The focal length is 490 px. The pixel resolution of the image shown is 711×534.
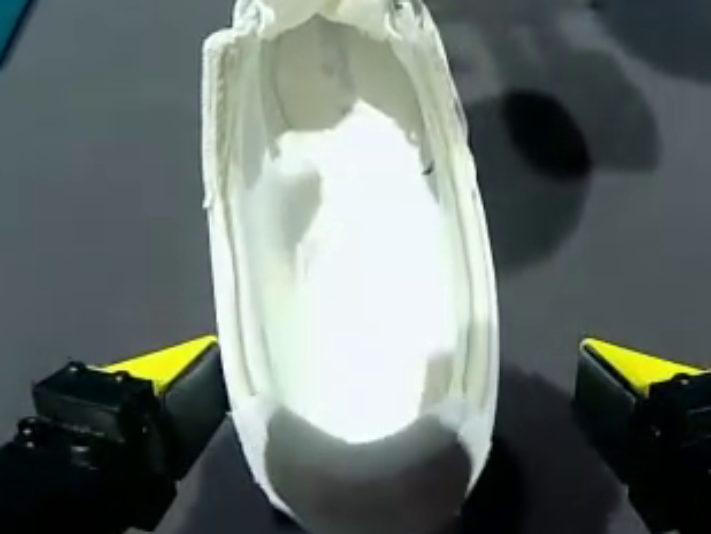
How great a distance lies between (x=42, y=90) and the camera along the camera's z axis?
28.4 centimetres

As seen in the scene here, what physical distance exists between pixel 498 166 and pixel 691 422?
7.28 inches

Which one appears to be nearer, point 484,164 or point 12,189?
point 484,164

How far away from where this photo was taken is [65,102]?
0.906ft

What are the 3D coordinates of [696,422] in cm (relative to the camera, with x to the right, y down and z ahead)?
(5.4, 2.9, 6.4)

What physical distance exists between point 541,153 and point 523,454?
0.487 ft

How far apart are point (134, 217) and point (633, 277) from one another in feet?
0.821

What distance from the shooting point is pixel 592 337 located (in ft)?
0.642

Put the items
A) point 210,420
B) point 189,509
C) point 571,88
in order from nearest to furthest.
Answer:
point 210,420, point 189,509, point 571,88

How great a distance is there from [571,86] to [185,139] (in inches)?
8.79

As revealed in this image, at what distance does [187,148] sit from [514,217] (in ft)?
0.575

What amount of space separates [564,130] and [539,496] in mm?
184

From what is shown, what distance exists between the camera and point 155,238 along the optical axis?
23.3 centimetres

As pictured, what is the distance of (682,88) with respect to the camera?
23.9 cm

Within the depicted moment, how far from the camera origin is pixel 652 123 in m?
0.232

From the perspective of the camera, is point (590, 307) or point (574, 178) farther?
point (574, 178)

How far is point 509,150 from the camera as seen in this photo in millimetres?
234

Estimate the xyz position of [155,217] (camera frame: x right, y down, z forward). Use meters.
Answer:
(-0.104, -0.022, 0.237)

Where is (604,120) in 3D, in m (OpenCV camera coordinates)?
(0.137, -0.078, 0.235)

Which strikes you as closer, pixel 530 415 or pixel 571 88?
pixel 530 415

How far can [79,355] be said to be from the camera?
0.700ft

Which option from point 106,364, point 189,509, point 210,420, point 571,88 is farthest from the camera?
point 571,88

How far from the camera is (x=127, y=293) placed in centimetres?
22.3
